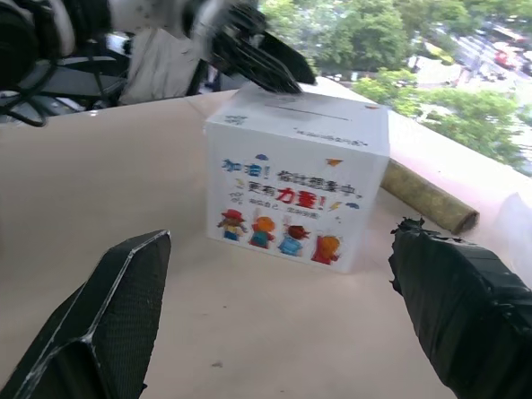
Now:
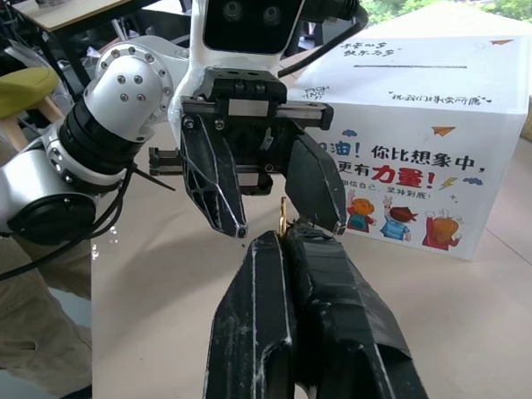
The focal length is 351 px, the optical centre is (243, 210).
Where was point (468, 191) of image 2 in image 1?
[349, 213]
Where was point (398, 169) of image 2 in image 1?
[298, 191]
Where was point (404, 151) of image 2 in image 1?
[303, 177]
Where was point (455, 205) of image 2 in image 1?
[338, 225]
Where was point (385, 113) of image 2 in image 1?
[291, 143]
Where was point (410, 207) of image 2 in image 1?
[304, 226]
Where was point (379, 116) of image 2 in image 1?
[287, 145]
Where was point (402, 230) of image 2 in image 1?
[296, 247]
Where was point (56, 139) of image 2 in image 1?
moved
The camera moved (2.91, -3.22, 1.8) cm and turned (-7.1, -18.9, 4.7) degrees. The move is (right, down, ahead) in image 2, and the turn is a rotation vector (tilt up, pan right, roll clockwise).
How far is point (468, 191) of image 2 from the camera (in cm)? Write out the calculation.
Same point in image 1: (349, 213)
Lens distortion: small
With the camera's turn undone = (349, 213) rotated by (7.1, 18.9, -4.7) degrees = (495, 150)
Shift in y = 150 - 191 = -41 px
Pixels from centre = 150 - 210 = -60 px
Depth = (focal length × move down - pixels from centre × move ahead) / shift = (351 × (-3.22) - (-60) × 1.8) / (-41) = (-1130.22 - (-108)) / (-41) = -1022.22 / (-41) = 24.9 cm
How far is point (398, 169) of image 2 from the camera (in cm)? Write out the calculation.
Same point in image 1: (298, 191)
Lens distortion: small
With the camera's turn undone = (298, 191) rotated by (7.1, 18.9, -4.7) degrees = (426, 131)
Shift in y = 131 - 169 = -38 px
Pixels from centre = 131 - 210 = -79 px
Depth = (focal length × move down - pixels from centre × move ahead) / shift = (351 × (-3.22) - (-79) × 1.8) / (-38) = (-1130.22 - (-142.2)) / (-38) = -988.02 / (-38) = 26.0 cm
